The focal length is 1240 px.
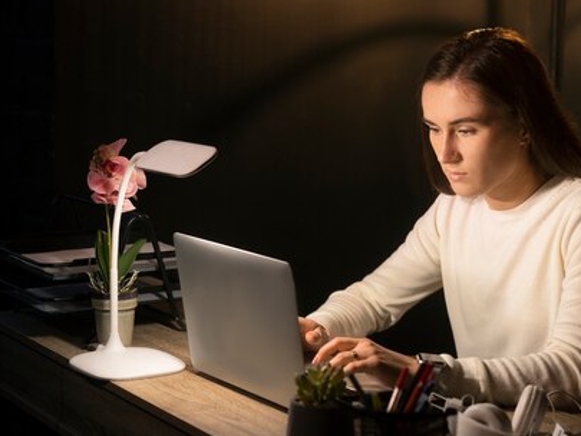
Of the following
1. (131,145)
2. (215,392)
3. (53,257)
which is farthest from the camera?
(131,145)

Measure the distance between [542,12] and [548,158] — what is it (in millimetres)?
1414

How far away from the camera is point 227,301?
77.4 inches

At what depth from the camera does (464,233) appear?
2.48m

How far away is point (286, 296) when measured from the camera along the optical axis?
182 centimetres

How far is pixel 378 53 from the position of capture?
11.2 ft

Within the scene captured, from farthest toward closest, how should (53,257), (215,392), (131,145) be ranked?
(131,145), (53,257), (215,392)

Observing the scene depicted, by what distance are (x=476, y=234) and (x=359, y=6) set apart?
3.64 ft

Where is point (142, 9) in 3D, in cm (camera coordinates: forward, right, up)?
(301, -36, 51)

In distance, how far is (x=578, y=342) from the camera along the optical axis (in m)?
2.04

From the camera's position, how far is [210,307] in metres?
2.02

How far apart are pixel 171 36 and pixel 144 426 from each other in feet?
4.30

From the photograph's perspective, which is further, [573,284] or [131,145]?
[131,145]

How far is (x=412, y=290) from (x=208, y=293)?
688mm

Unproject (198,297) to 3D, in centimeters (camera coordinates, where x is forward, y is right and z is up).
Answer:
(205, -15, -13)

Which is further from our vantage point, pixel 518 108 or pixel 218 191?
pixel 218 191

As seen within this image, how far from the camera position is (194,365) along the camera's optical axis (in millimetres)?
2157

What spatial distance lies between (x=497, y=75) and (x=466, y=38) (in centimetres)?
10

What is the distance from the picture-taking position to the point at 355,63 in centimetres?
337

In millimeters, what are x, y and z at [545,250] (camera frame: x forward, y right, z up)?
(2281, 469, -59)

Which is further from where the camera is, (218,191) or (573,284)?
(218,191)

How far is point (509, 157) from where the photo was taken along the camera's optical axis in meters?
2.26

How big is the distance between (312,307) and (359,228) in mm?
262
